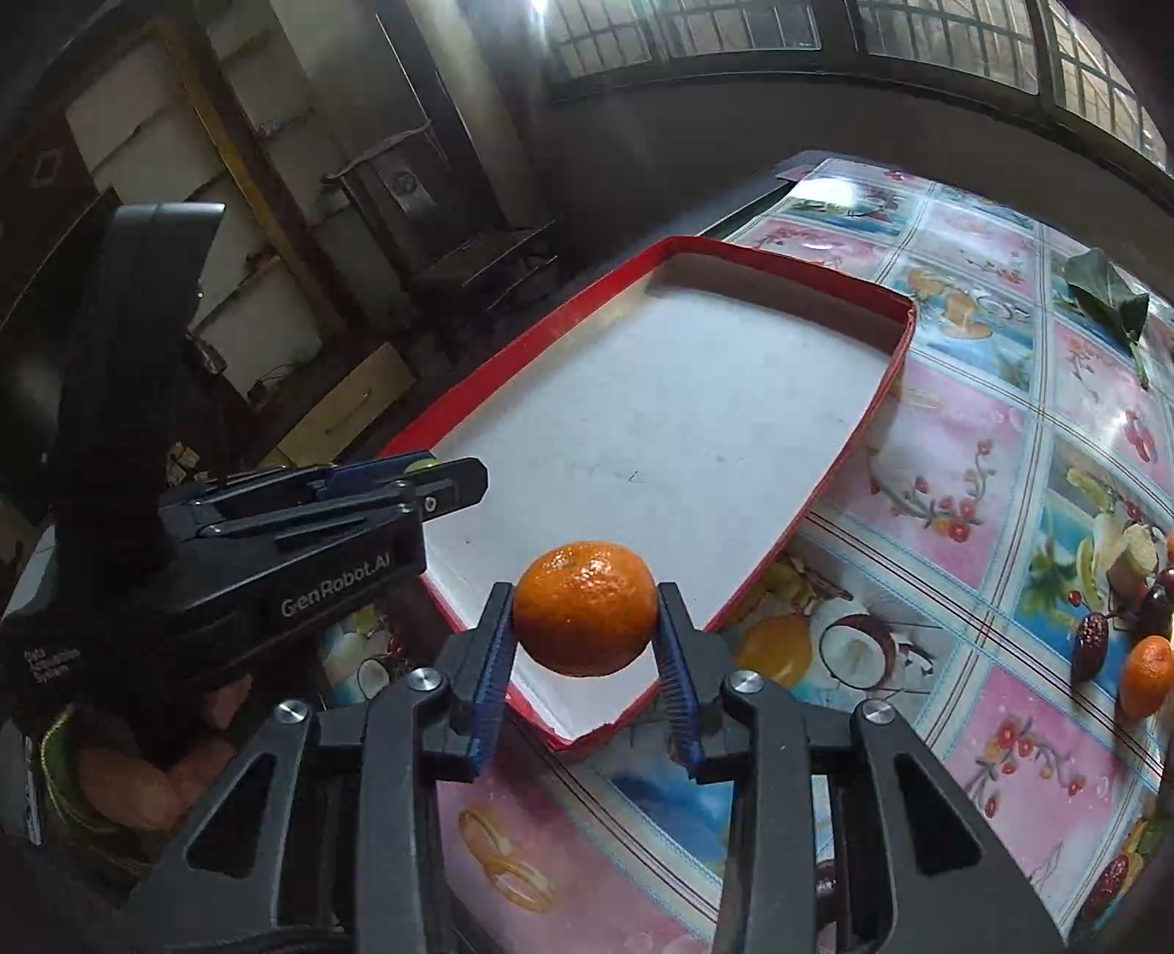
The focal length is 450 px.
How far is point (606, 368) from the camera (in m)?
0.278
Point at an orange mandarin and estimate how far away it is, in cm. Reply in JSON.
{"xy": [585, 607], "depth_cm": 10.2}
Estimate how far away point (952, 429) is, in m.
0.177
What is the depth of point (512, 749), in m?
0.156
